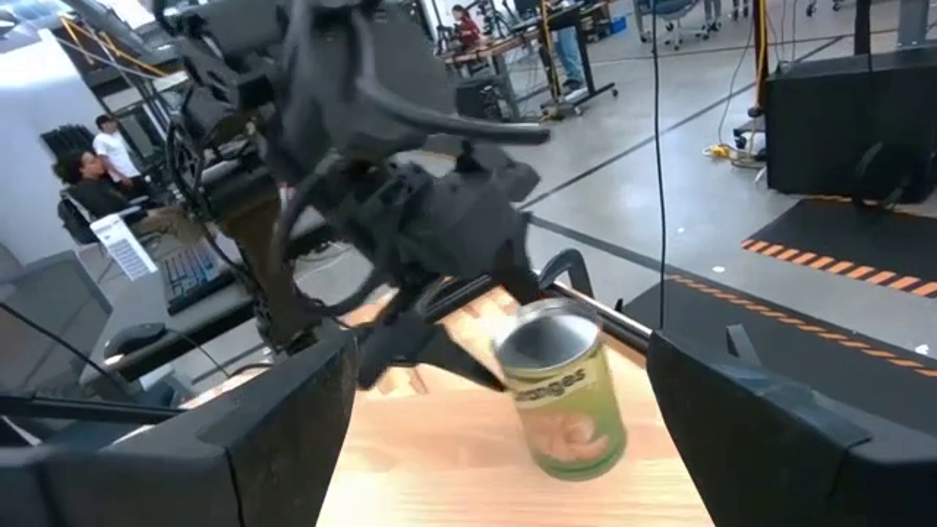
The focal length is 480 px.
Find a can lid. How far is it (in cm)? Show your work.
Pixel: (551, 334)
Endpoints: (492, 343), (597, 326)
Apparent span = sqrt((597 - 492)**2 + (343 - 326)**2) = 106 px
Physical span ~ 6.7 cm
Depth = focal length * physical span / apparent span = 480 * 6.7 / 106 = 30.3 cm
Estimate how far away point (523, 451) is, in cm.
34.9
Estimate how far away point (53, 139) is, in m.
4.26
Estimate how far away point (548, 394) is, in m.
0.28
